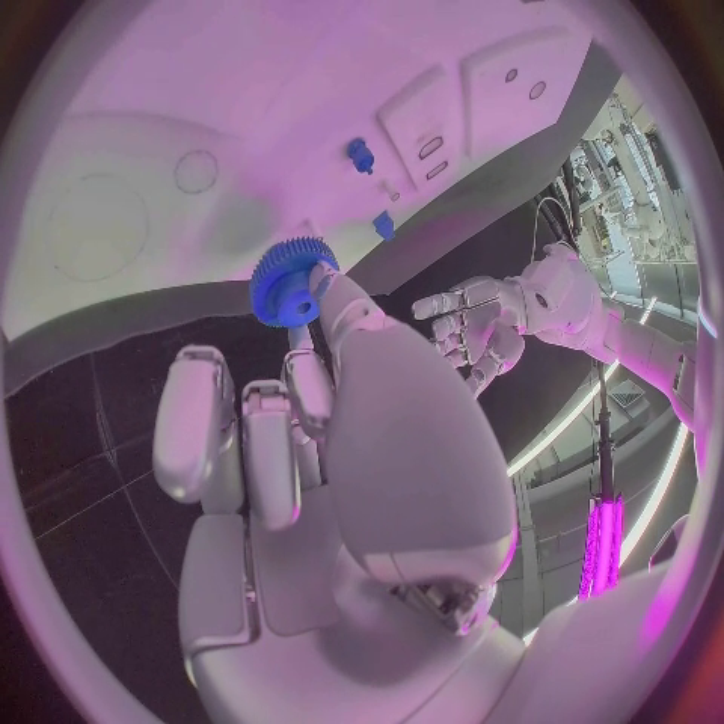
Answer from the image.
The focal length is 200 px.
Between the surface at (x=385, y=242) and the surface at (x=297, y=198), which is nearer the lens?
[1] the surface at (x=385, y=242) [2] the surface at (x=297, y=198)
2
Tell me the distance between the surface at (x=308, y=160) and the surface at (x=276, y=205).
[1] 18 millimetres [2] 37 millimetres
2
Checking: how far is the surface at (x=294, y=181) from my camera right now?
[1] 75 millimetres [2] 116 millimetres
2
